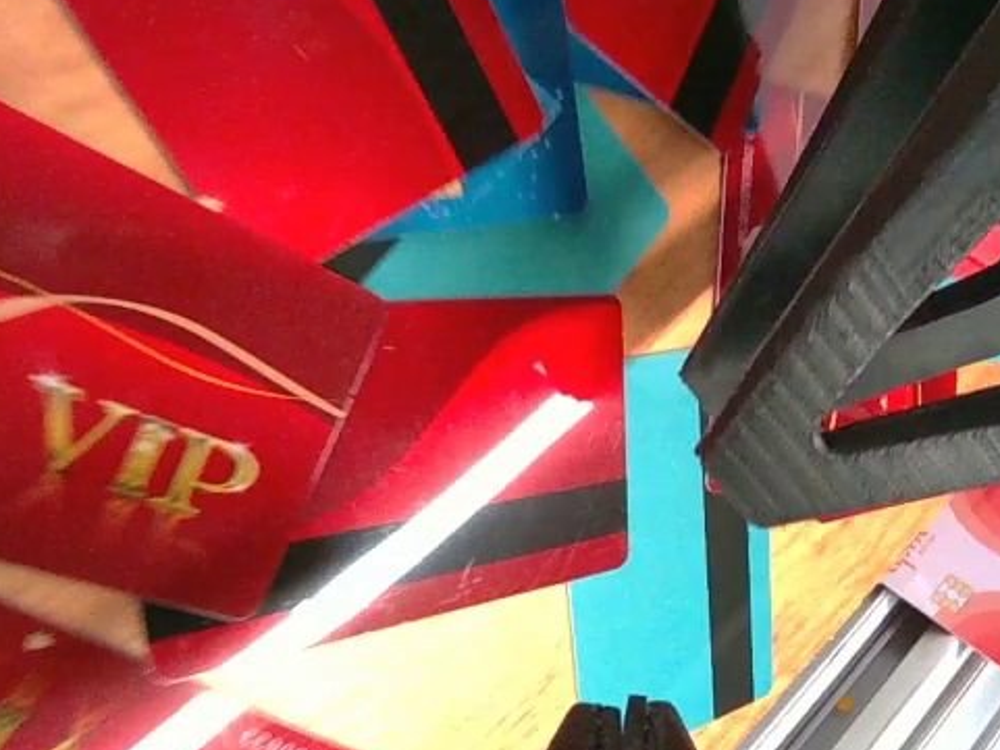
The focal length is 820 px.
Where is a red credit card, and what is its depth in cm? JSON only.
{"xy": [314, 96], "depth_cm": 11.8}
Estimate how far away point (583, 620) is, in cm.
16.2
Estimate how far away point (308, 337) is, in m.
0.124
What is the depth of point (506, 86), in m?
0.134
